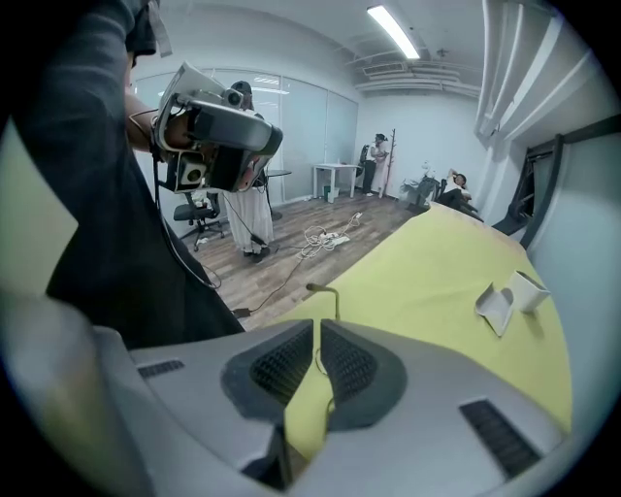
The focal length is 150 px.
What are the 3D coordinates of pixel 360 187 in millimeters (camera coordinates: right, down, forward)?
(1197, -1531, 3611)

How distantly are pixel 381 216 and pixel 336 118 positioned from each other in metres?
2.375

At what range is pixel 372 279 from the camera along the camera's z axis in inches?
11.91

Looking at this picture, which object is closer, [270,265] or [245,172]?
[245,172]

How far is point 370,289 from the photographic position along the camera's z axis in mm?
279

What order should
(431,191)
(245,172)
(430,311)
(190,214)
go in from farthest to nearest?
1. (431,191)
2. (190,214)
3. (430,311)
4. (245,172)

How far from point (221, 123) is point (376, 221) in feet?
8.182

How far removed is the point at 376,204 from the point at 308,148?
1.855m

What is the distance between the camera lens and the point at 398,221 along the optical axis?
237.2 centimetres

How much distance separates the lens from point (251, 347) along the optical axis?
62 mm

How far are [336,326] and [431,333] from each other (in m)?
0.232

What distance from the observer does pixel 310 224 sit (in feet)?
6.952

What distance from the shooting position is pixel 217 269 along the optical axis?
4.352 ft

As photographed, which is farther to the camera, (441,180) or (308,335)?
(441,180)

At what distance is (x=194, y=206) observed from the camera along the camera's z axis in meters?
1.461

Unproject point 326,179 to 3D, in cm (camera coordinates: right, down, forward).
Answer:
(24.9, -145.1, 300.3)

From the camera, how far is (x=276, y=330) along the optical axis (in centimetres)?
8.4
